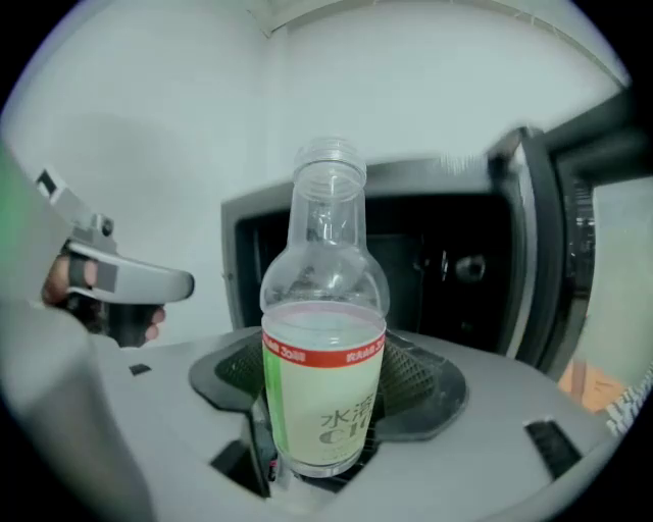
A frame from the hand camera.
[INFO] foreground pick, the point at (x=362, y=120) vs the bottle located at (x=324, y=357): bottle located at (x=324, y=357)
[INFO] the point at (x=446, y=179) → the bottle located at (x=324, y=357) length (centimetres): 15
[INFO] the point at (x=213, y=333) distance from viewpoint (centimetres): 46
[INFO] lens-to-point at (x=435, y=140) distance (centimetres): 36
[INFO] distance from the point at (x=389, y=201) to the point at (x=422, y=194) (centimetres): 3
